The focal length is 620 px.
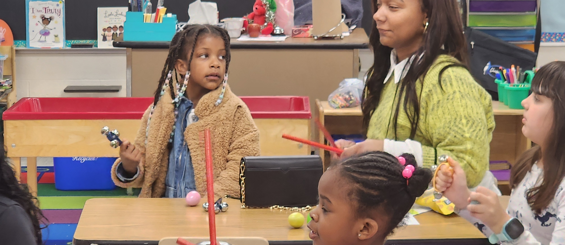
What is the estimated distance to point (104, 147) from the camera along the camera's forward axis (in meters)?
3.01

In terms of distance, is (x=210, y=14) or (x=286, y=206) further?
(x=210, y=14)

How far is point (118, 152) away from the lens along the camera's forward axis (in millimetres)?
3039

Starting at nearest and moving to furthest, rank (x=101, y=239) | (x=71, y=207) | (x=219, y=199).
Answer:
(x=101, y=239)
(x=219, y=199)
(x=71, y=207)

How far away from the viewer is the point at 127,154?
212 centimetres

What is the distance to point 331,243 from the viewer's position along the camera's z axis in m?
1.25

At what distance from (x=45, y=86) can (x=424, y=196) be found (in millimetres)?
4245

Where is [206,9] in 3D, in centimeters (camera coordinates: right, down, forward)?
(-50, -74, 401)

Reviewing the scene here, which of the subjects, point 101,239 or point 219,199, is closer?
point 101,239

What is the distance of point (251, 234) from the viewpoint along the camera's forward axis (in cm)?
178

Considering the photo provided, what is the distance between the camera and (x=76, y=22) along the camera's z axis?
207 inches

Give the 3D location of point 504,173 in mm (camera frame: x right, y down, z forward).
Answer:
(1319, 304, 3682)

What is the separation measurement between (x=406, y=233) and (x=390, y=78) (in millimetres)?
526

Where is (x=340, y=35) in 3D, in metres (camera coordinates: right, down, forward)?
(0.37, -0.55, 3.94)

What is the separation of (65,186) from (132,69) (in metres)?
0.89

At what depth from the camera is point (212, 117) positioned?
218 cm

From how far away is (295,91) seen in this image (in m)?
3.91

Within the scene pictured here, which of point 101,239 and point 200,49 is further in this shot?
point 200,49

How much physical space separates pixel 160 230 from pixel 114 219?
0.18 metres

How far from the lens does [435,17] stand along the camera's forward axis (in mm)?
1844

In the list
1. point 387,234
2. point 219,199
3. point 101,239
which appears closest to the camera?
point 387,234

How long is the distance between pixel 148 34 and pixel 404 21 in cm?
229

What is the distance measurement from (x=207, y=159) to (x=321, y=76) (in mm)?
2692
